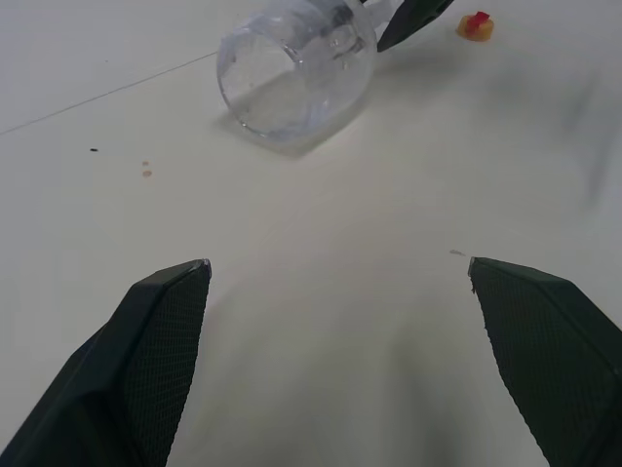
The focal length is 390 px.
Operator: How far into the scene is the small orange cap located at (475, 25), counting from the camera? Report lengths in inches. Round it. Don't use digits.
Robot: Thirteen inches.
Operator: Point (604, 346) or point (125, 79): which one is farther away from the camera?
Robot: Point (125, 79).
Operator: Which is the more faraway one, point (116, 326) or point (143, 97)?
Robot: Point (143, 97).
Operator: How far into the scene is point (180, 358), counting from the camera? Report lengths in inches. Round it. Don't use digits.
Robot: Three inches.
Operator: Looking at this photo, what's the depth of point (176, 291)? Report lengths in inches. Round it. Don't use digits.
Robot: Three inches.
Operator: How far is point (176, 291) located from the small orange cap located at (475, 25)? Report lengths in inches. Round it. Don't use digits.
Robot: Fourteen inches.
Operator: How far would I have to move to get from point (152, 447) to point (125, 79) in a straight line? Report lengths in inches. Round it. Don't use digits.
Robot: Ten inches.
